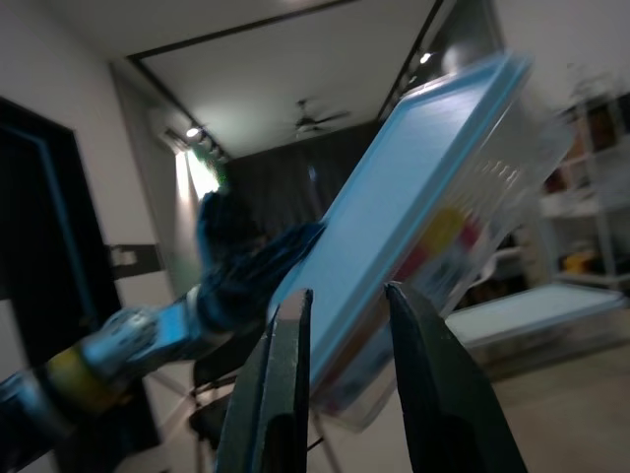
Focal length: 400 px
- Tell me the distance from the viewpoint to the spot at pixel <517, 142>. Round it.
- Its depth is about 23 cm.
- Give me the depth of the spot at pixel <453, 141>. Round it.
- The spot at pixel <453, 141> sits about 22 cm away.
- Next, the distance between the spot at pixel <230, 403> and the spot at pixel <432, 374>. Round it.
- My estimate is 4 cm.
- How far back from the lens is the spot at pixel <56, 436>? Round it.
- Maybe 34 cm.
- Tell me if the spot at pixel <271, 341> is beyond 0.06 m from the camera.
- Yes.
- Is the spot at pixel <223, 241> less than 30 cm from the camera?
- No.
